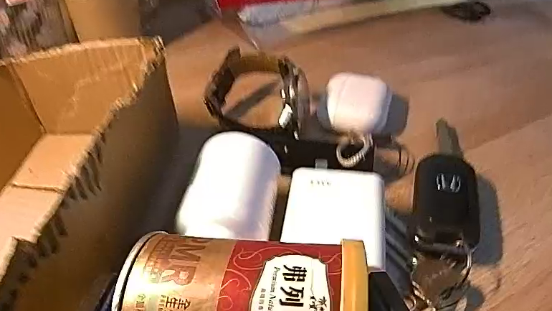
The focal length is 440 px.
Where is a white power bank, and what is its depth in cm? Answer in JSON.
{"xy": [335, 210], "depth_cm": 19.7}
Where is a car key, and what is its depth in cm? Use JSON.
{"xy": [446, 195], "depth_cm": 20.8}
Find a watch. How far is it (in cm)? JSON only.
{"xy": [263, 87], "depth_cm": 33.2}
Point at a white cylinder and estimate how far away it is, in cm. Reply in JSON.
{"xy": [231, 188], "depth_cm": 19.7}
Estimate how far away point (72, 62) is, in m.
0.263
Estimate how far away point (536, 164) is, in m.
0.239
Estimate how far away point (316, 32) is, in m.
0.394
